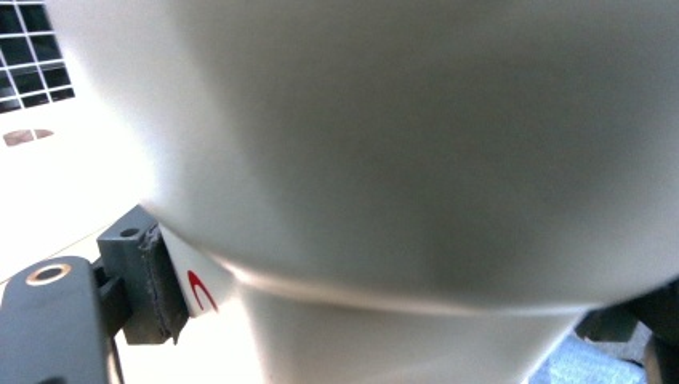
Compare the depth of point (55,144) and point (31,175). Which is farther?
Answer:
Point (55,144), it's more distant.
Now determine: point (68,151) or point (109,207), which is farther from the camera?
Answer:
point (68,151)
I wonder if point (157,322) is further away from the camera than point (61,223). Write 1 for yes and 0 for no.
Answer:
0
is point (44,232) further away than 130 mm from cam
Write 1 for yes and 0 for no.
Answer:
1
